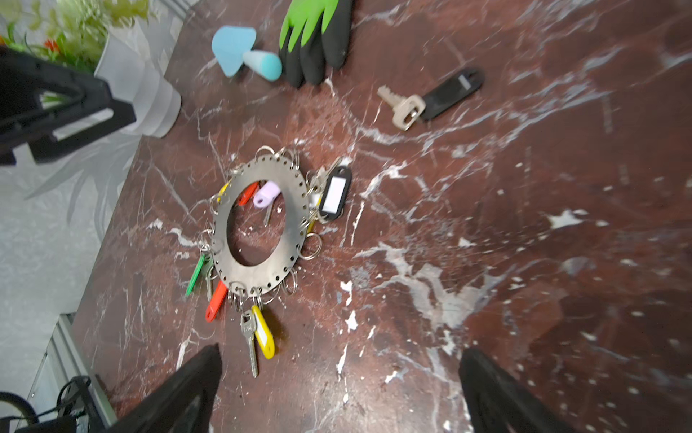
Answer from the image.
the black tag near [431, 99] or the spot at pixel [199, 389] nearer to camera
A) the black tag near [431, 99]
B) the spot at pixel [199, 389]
B) the spot at pixel [199, 389]
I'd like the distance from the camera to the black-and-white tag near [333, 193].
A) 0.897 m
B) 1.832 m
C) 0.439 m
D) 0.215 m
D) 0.215 m
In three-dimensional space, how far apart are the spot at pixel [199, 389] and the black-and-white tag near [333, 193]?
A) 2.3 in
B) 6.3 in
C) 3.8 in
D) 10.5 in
B) 6.3 in
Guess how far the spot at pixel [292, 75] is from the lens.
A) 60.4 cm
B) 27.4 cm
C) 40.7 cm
B) 27.4 cm
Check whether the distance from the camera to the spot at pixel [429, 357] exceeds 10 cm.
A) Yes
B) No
A) Yes
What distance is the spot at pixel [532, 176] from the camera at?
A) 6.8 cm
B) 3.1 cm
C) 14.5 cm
C) 14.5 cm
